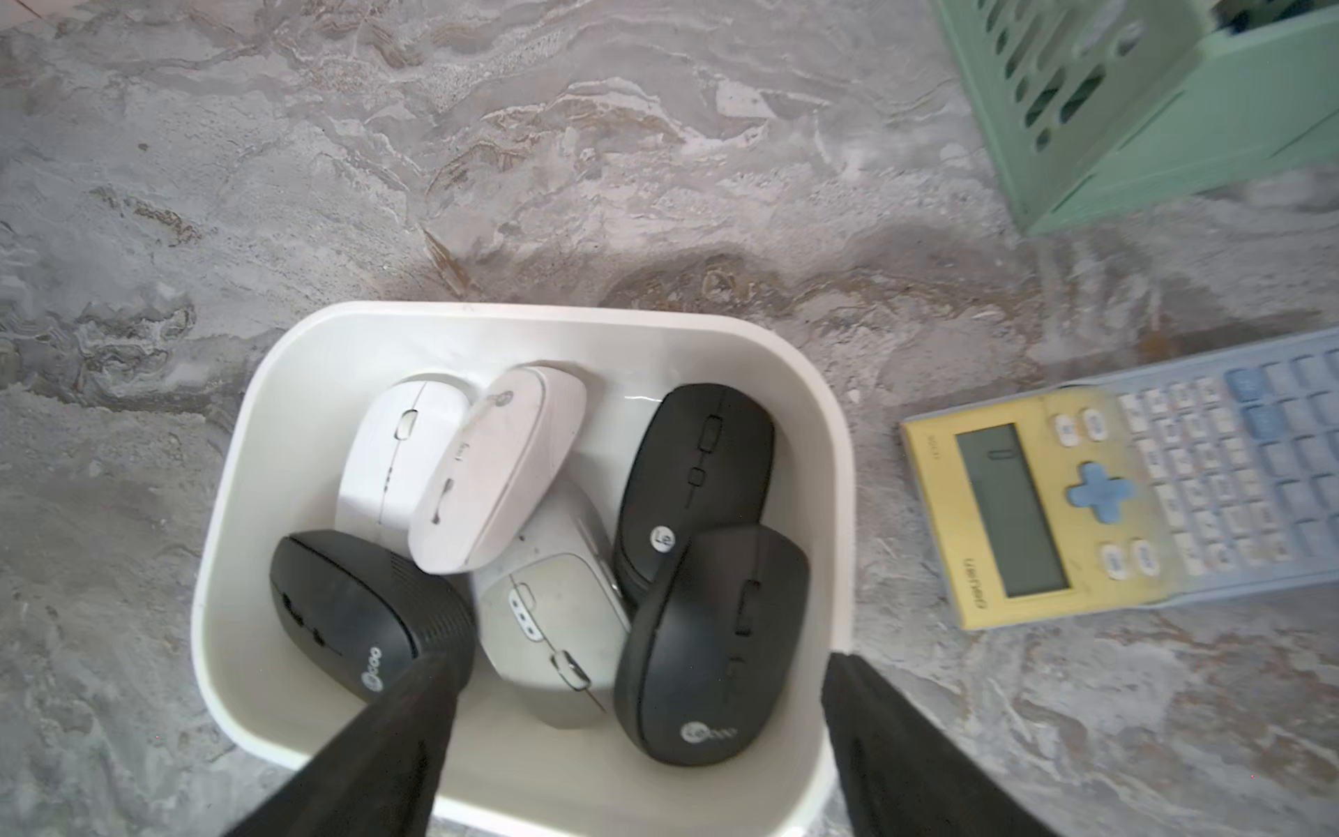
**Determine whether the black mouse located at (704, 664) is wider than 10 cm.
(A) No
(B) Yes**
(A)

**Measure the black mouse located at (704, 664) for me, longest side.
(A) 5 cm
(B) 9 cm**
(B)

**What gripper opening do I need for the white mouse located at (513, 440)?
(A) 22 cm
(B) 10 cm
(C) 5 cm
(D) 2 cm**
(C)

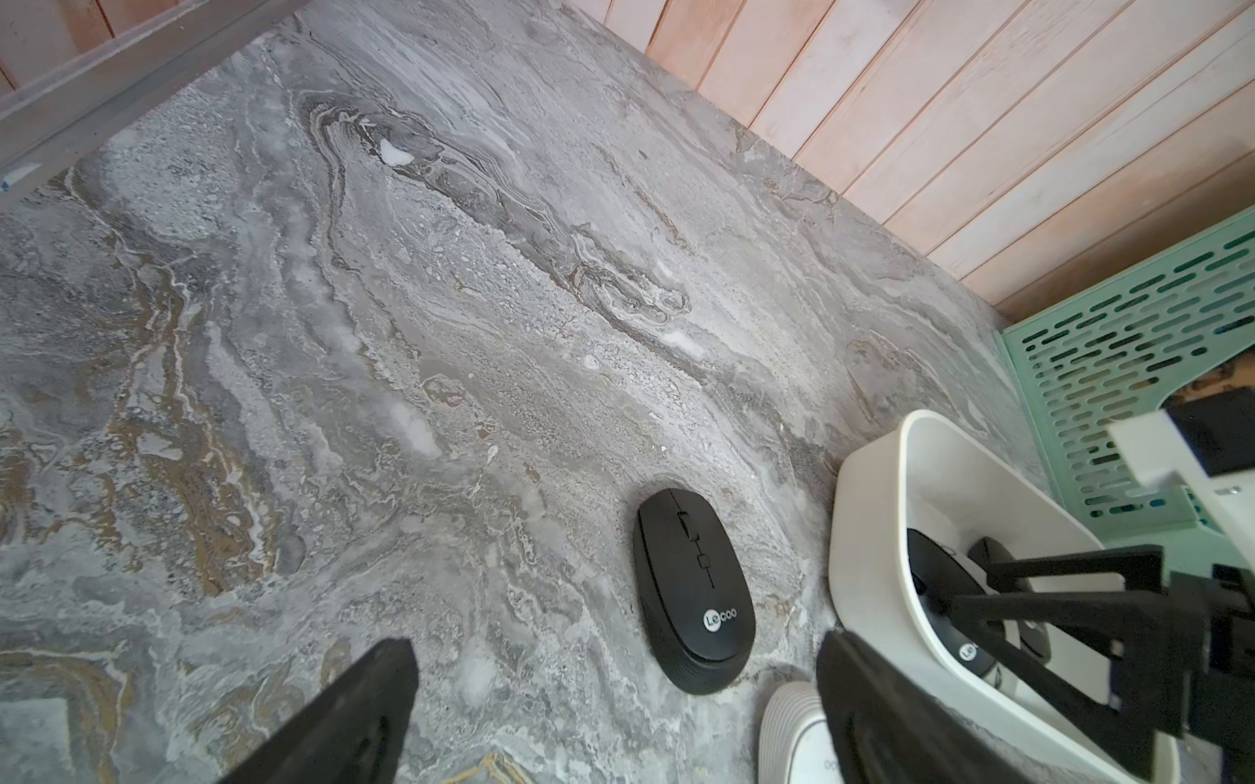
**Determine whether the slim black mouse located at (690, 578) is wider than 3 cm.
(A) No
(B) Yes**
(B)

